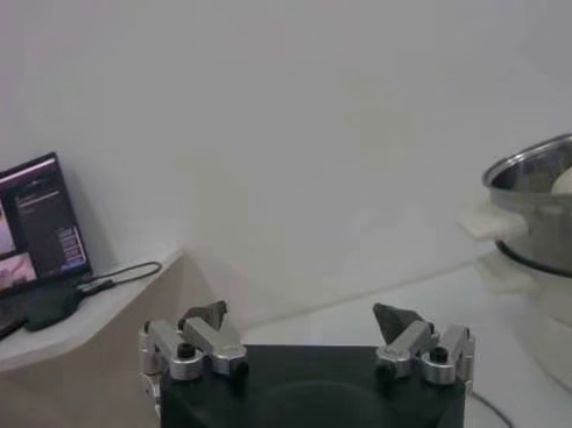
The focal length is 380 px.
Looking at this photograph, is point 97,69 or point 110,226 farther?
point 110,226

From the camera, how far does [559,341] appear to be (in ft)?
1.201

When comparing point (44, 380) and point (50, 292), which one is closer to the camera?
point (50, 292)

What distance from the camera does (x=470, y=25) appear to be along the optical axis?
2.117ft

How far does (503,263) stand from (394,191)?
1.080 ft

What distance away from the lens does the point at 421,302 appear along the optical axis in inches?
26.09

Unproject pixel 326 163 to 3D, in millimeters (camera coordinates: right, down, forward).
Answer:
(76, -95, 718)

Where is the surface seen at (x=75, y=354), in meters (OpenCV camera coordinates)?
(-0.474, 0.315, 0.855)

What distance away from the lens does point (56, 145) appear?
0.760 m

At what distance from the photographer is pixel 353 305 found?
2.404ft

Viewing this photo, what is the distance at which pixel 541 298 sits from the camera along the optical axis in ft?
1.194

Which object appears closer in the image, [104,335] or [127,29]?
[127,29]

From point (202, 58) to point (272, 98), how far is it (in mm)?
147

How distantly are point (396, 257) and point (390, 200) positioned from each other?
113 mm

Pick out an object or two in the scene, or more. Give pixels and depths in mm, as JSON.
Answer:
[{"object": "laptop", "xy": [0, 233], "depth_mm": 776}]

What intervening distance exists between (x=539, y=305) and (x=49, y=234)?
2.689 feet

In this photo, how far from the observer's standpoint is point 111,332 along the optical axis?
2.732 ft

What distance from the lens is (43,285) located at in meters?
0.765
